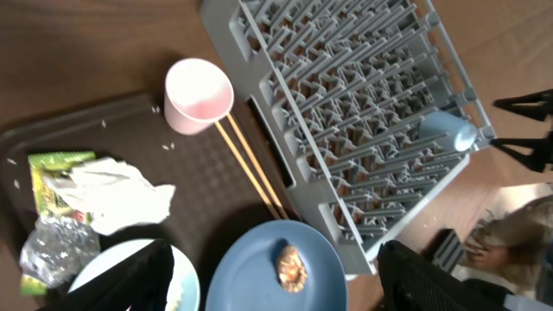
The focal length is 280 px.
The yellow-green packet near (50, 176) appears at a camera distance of 28 centimeters.
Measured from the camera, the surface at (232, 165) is 40 centimeters away.
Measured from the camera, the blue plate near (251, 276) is 37 centimeters away.
